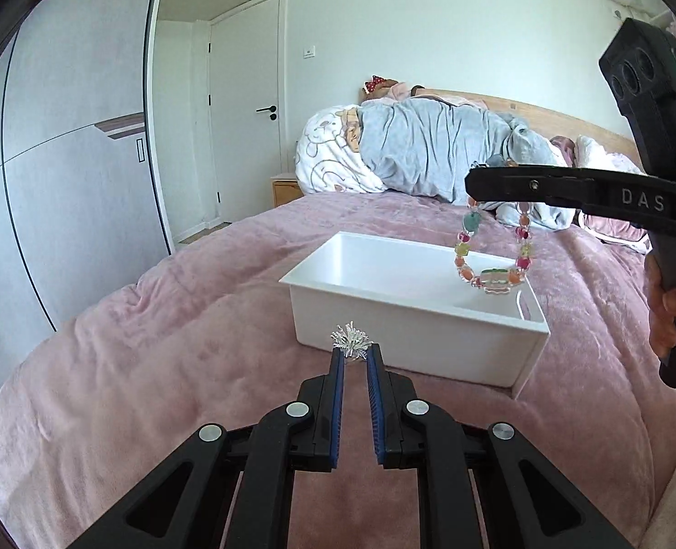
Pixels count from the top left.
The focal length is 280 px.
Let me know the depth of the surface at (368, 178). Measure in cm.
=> 100.7 cm
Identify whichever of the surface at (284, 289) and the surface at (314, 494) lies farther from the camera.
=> the surface at (284, 289)
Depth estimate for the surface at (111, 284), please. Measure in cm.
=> 119.2 cm
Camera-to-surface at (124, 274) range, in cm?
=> 126.8 cm
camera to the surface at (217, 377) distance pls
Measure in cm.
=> 28.8 cm
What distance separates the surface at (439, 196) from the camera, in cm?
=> 98.4 cm
